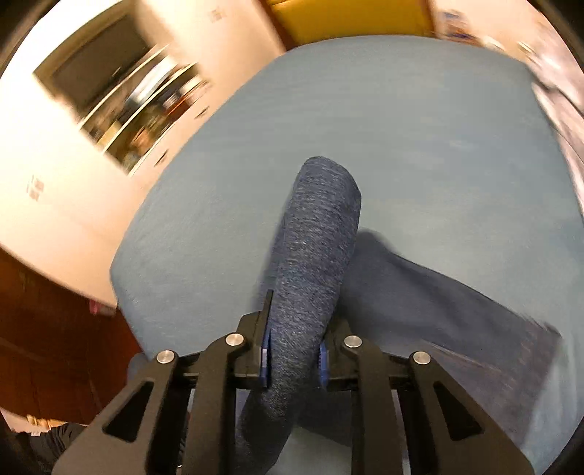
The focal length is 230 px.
the bed at x=420, y=128 distance from viewpoint = 398 mm
camera-to-spot at x=277, y=93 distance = 731 mm
which farther the spot at x=185, y=169 or the spot at x=365, y=160 = the spot at x=185, y=169
camera-to-spot at x=362, y=371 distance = 64 mm
farther-by the spot at x=148, y=174 vs the spot at x=151, y=332 = 1033 mm
the spot at x=277, y=93 distance from the bed at x=420, y=128 = 573 mm
the spot at x=412, y=317 distance from viewpoint = 242 mm
